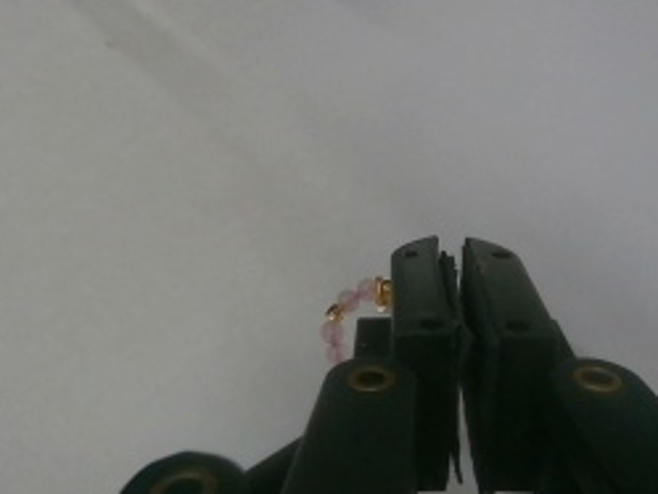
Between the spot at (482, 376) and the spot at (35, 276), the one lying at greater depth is the spot at (35, 276).
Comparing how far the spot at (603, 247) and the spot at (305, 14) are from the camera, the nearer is the spot at (603, 247).
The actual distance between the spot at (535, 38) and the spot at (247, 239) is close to 121 mm.
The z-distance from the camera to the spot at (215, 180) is 180 mm.
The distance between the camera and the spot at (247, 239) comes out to 169 mm.
